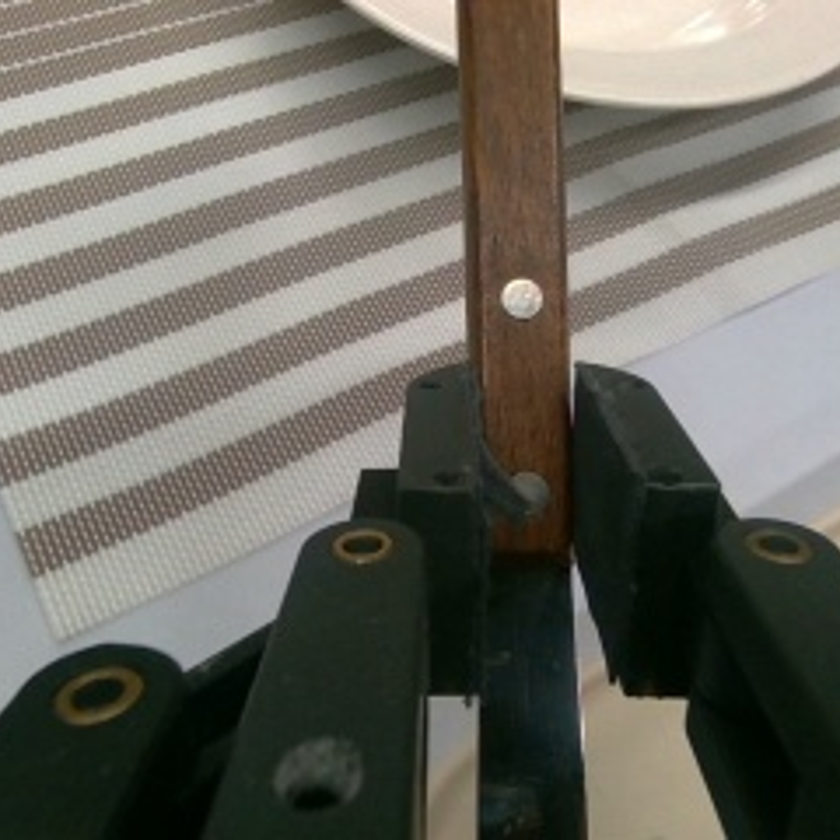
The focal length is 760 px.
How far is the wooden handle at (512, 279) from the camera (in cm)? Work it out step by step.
Physical size ≈ 1.3 cm
Endpoints: (466, 281), (564, 278)
Apparent size = √((564 − 466)² + (281 − 278)²) = 98 px
Depth = focal length × physical size / apparent size = 760 × 1.3 / 98 = 10.1 cm
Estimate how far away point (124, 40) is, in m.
0.227
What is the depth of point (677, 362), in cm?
20.7
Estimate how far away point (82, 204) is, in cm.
20.1
